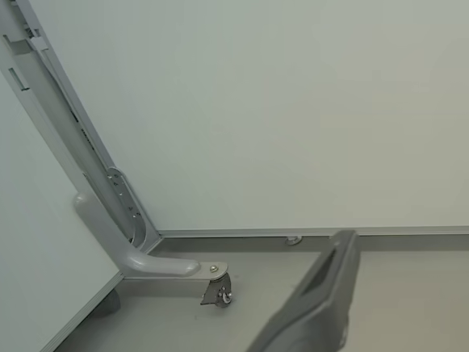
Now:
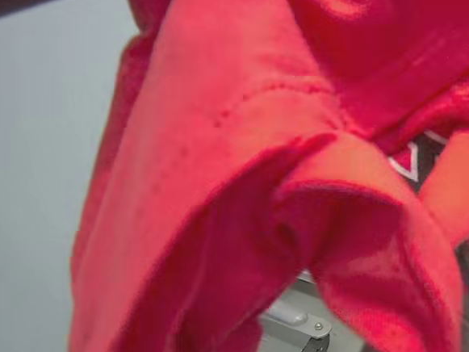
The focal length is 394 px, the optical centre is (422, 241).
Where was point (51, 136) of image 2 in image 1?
out of view
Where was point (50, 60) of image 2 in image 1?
out of view
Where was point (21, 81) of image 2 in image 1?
out of view
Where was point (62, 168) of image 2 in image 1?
out of view
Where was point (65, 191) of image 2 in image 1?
out of view
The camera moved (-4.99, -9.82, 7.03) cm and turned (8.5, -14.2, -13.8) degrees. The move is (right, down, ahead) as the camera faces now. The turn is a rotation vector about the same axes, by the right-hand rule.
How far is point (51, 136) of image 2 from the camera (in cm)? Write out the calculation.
Same point in image 1: out of view, so can't triangulate
Depth by eye ≈ 48.3 cm
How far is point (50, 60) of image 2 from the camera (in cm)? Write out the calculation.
Same point in image 1: out of view, so can't triangulate
Depth by eye ≈ 48.7 cm
